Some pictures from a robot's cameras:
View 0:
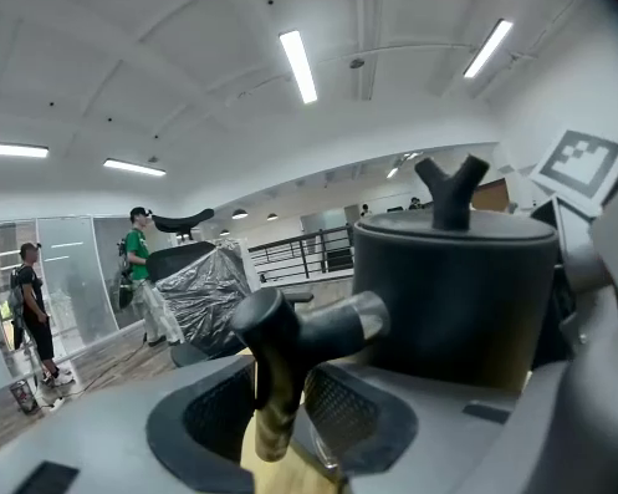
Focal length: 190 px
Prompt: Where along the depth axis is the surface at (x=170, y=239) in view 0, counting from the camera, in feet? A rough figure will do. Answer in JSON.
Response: {"estimate_ft": 14}

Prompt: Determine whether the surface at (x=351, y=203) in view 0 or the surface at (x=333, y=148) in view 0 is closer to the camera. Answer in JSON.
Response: {"estimate": "surface at (x=333, y=148) in view 0"}

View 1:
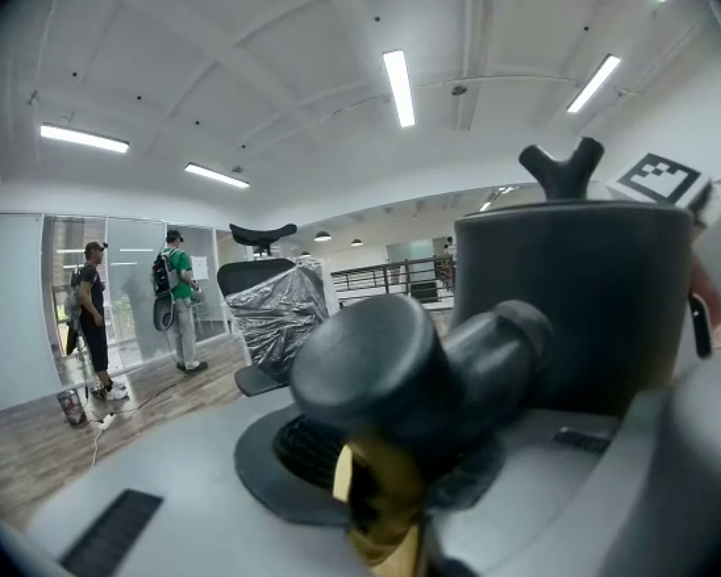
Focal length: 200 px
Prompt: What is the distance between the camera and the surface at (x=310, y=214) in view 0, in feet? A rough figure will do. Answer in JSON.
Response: {"estimate_ft": 19}

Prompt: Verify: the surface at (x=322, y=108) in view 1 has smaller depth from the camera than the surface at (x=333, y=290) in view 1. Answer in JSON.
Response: {"estimate": false}

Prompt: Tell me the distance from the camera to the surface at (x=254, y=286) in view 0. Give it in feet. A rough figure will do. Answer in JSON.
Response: {"estimate_ft": 3}

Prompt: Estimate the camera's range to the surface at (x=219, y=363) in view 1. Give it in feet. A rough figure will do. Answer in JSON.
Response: {"estimate_ft": 8}

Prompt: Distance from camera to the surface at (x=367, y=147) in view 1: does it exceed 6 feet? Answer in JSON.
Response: {"estimate": true}

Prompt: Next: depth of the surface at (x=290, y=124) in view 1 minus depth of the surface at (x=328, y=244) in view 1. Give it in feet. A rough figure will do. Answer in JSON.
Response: {"estimate_ft": -11}

